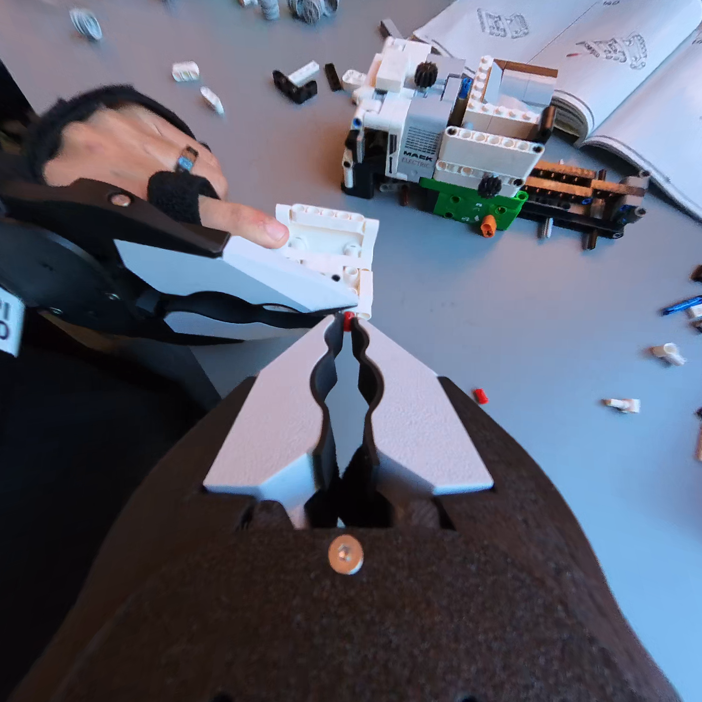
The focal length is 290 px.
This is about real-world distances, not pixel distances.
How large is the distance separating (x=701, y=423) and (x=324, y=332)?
0.245 m

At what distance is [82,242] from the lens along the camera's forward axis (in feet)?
0.380

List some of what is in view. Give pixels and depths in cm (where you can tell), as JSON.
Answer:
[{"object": "spare red pin", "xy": [480, 395]}, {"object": "panel", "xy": [330, 242], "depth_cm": 16.9}, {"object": "open instruction booklet", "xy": [615, 65], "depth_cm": 23.4}, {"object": "small red pin", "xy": [347, 326]}]

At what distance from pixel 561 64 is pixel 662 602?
38.5cm

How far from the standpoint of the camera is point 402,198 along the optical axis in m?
0.235

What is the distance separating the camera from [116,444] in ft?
0.597

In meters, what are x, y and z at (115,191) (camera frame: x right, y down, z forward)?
(-0.086, -0.058, 0.108)

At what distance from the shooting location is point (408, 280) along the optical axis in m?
0.216

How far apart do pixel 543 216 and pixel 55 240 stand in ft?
0.935

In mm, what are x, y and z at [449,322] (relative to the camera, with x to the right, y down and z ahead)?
(69, -20, 206)

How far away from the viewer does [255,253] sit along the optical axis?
126 mm

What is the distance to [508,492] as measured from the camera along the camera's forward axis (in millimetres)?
62

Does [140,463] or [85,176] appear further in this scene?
[140,463]

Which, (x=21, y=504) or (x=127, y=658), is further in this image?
(x=21, y=504)

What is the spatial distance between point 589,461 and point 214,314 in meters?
0.235

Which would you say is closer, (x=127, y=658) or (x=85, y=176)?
(x=127, y=658)

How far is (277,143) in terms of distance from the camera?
25.3cm

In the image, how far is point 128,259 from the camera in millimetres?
120
